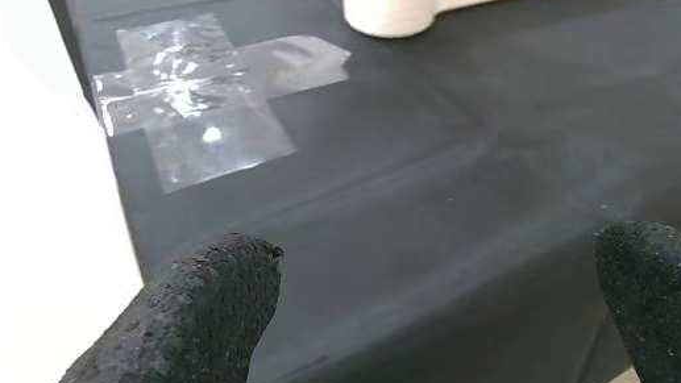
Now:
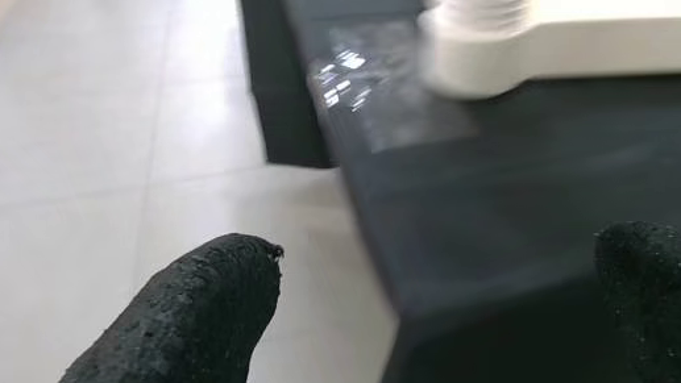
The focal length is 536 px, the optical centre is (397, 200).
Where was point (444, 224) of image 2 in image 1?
hidden
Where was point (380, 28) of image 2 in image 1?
[174, 25]
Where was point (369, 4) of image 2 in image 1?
out of view
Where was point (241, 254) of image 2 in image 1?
on the gripper
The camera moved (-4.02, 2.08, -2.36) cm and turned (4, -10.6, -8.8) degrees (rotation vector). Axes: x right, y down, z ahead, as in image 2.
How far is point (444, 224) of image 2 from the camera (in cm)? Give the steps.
In image 1: hidden, so can't triangulate
Estimated depth ≈ 20.0 cm
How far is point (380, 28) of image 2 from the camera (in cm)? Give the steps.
In image 1: (174, 25)
Lens distortion: small
Without the rotation = (174, 25) rotated by (-4, 10.6, 8.8) degrees = (310, 51)
Shift in x = 310 − 380 = -70 px
Pixels from centre = 310 − 397 = -87 px
Depth = (focal length × move right − pixels from centre × move ahead) ÷ shift = (536 × (-4.02) − (-87) × (-2.36)) ÷ (-70) = (-2154.72 − 205.32) ÷ (-70) = -2360.04 ÷ (-70) = 33.7 cm
